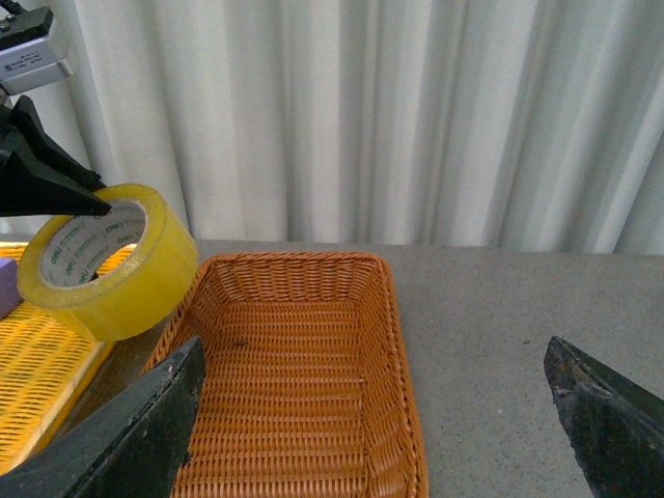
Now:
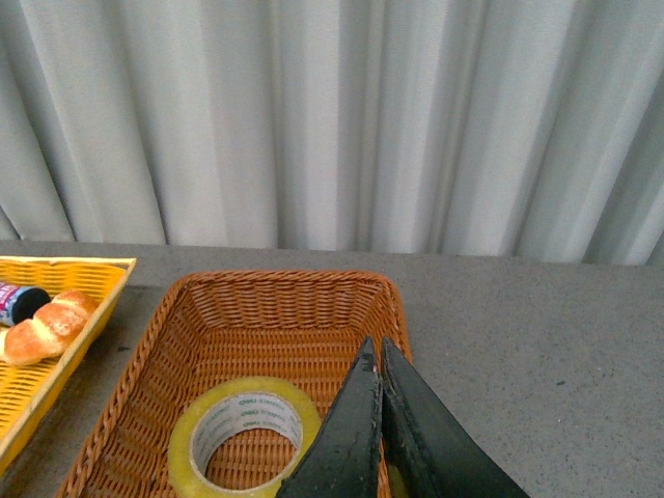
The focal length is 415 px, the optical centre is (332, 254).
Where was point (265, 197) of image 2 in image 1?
[277, 196]
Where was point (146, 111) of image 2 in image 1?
[178, 123]
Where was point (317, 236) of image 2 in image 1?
[322, 230]
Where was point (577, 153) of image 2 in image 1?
[544, 155]
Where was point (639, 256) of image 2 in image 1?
[605, 246]
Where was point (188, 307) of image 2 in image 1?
[214, 282]
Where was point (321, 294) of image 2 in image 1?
[325, 271]
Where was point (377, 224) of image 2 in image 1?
[374, 220]
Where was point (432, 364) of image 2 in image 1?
[418, 328]
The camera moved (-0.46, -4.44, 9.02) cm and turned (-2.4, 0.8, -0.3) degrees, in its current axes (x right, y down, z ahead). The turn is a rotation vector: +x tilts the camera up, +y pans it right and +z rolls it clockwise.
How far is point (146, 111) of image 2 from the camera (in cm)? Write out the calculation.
Match in image 1: (178, 123)
Lens distortion: small
Corrected for the turn = (178, 123) rotated by (2.4, -0.8, 0.3) degrees = (170, 102)
Disparity in x = 170 - 146 = 24 px
Pixels from centre = 170 - 332 = -162 px
Depth = (focal length × move right - pixels from centre × move ahead) / disparity = (415 × (-0.46) - (-162) × 9.02) / 24 = (-190.9 - (-1461.24)) / 24 = 1270.34 / 24 = 52.9 cm
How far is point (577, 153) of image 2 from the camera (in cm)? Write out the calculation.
Match in image 1: (544, 155)
Lens distortion: small
Corrected for the turn = (544, 155) rotated by (2.4, -0.8, 0.3) degrees = (540, 138)
Disparity in x = 540 - 577 = -37 px
Pixels from centre = 540 - 332 = 208 px
Depth = (focal length × move right - pixels from centre × move ahead) / disparity = (415 × (-0.46) - 208 × 9.02) / (-37) = (-190.9 - 1876.16) / (-37) = -2067.06 / (-37) = 55.9 cm
